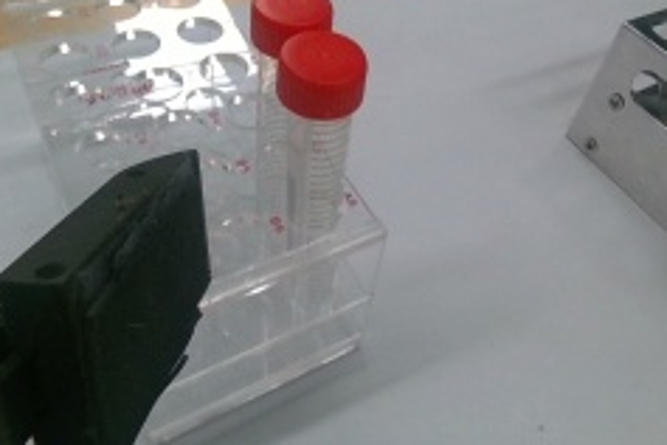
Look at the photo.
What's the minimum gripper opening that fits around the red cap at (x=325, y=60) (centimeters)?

2.0 centimeters.

